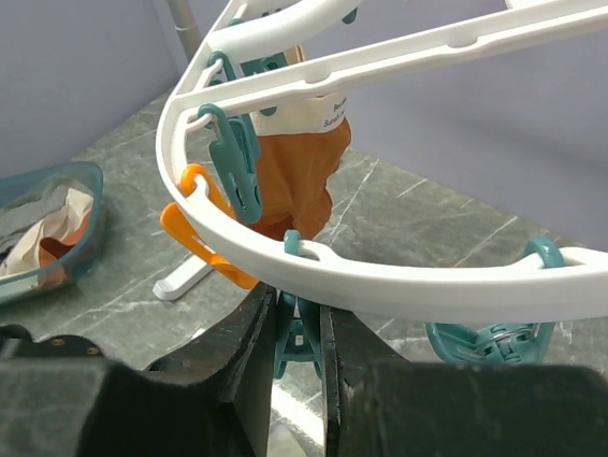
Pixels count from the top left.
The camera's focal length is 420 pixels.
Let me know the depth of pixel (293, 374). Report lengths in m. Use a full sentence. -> Pixel (293, 374) is at a depth of 0.52 metres.
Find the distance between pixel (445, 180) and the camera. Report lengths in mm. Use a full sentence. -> The camera is separated from pixel (445, 180) by 674 millimetres.
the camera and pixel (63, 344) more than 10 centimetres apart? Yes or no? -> yes
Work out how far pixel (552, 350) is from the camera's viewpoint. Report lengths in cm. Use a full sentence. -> Looking through the camera, pixel (552, 350) is about 50 centimetres away.
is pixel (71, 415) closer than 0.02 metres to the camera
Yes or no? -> no
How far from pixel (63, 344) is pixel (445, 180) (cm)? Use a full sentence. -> distance from pixel (445, 180) to pixel (63, 344) is roughly 57 centimetres
